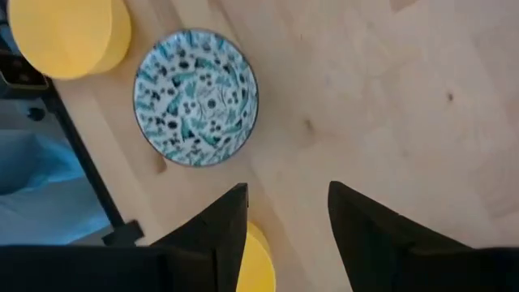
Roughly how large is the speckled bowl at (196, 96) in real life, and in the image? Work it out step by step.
Real size ≈ 11.9 cm
Opposite edges: (196, 29), (196, 165)
Apparent size = 165 - 29 = 136 px
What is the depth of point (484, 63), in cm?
23.1
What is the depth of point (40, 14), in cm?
28.3
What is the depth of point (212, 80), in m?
0.273
